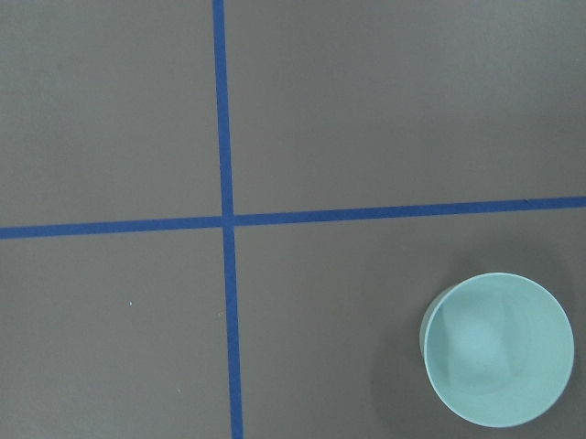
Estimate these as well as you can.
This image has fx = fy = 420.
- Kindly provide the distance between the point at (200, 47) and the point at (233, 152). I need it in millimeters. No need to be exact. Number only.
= 99
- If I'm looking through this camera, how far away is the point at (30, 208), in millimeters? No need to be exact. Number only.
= 367
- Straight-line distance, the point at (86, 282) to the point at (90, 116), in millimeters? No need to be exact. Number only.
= 145
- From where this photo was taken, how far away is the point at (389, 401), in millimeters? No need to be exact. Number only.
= 366
